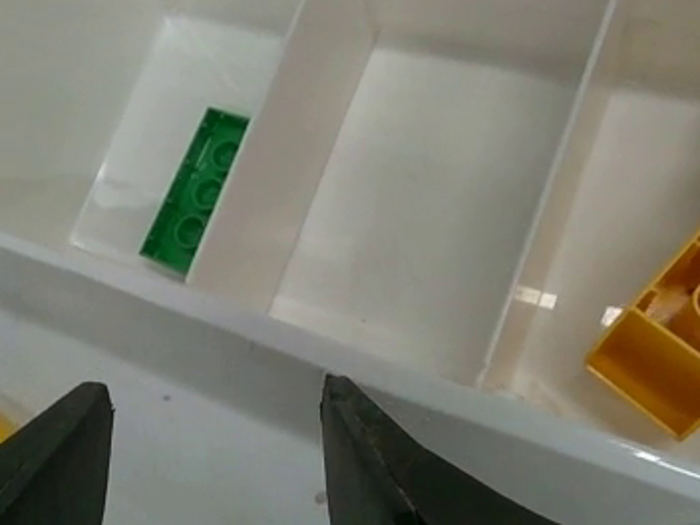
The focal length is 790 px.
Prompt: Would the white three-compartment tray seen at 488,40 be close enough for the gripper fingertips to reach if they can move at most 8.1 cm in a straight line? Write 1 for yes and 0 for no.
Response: 0

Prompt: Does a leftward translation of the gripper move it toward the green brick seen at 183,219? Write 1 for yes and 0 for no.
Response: 1

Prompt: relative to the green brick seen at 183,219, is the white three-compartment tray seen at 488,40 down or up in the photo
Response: up

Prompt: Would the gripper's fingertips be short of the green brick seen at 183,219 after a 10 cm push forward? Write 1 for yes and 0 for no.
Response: 1

